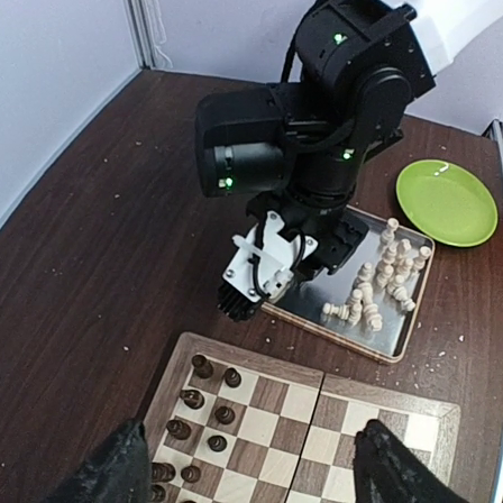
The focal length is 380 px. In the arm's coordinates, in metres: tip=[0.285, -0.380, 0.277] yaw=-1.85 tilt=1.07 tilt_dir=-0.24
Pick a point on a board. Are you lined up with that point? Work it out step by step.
Board: at (289, 451)
Spot straight below the gripper: (269, 473)
Gap right in the image ≈ 0.016 m
Gap up in the image ≈ 0.019 m
Image right, in the arm's axes = (cos(yaw), sin(yaw)) = (cos(-1.85), sin(-1.85)) = (-0.276, -0.961)
Image up, in the arm's axes = (-sin(yaw), cos(yaw)) = (0.961, -0.276)
Move = gap right * image right + gap up * image up = 0.016 * (-0.276, -0.961) + 0.019 * (0.961, -0.276) = (0.014, -0.021) m
New position = tip + move = (0.285, -0.380) + (0.014, -0.021) = (0.299, -0.401) m
Length of the move = sqrt(0.014^2 + (-0.021)^2) = 0.025 m
Lined up (within 0.02 m)? 0.025 >= 0.02, so no
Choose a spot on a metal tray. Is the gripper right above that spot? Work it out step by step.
Metal tray: at (299, 307)
Spot straight below the gripper: (269, 473)
Gap right in the image ≈ 0.033 m
Gap up in the image ≈ 0.173 m
Image right, in the arm's axes = (cos(yaw), sin(yaw)) = (cos(-1.85), sin(-1.85)) = (-0.276, -0.961)
Image up, in the arm's axes = (-sin(yaw), cos(yaw)) = (0.961, -0.276)
Move = gap right * image right + gap up * image up = 0.033 * (-0.276, -0.961) + 0.173 * (0.961, -0.276) = (0.157, -0.079) m
New position = tip + move = (0.285, -0.380) + (0.157, -0.079) = (0.442, -0.459) m
Length of the move = sqrt(0.157^2 + (-0.079)^2) = 0.176 m
Lined up (within 0.02 m)? 0.176 >= 0.02, so no
